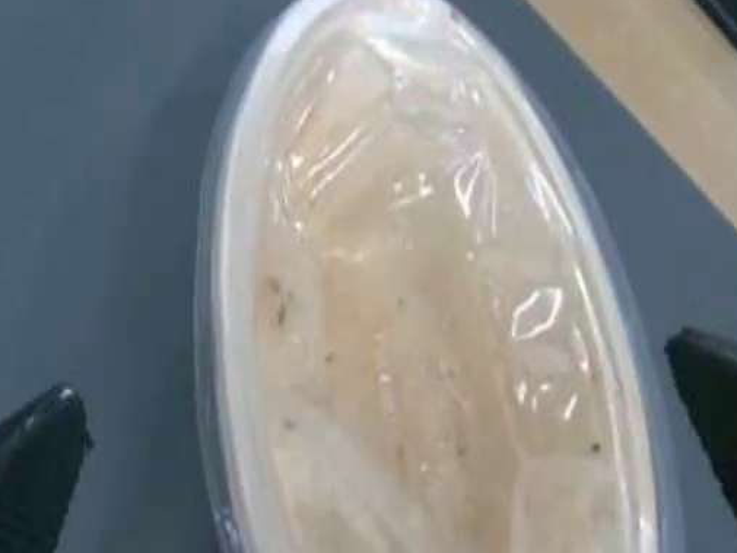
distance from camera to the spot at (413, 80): 0.246 metres
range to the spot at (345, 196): 0.242 metres
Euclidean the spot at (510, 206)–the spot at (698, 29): 0.366 metres
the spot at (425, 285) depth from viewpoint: 0.250 metres
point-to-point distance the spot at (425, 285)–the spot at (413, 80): 0.053 metres
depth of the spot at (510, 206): 0.255 metres
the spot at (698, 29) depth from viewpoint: 0.543 metres
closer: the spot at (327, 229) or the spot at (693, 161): the spot at (327, 229)
